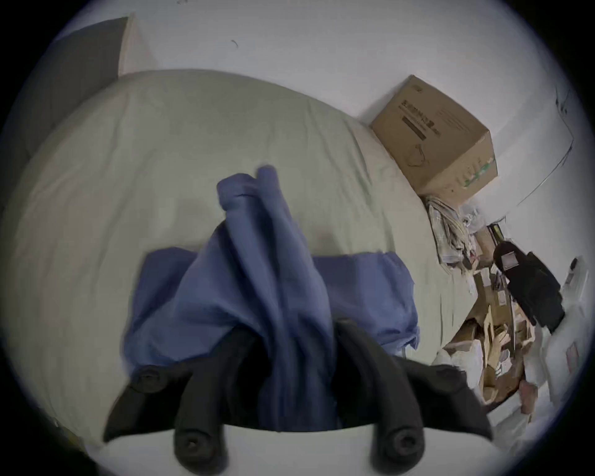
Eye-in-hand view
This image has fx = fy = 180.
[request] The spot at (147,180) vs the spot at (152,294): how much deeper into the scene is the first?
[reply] 2.3 inches.
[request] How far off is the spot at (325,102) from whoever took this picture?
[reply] 31.0 inches.
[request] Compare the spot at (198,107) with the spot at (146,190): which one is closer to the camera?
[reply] The spot at (146,190).
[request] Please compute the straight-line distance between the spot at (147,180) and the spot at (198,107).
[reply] 10.6 inches.
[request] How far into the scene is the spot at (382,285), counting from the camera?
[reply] 10.6 inches.
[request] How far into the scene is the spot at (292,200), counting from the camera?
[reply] 10.9 inches.
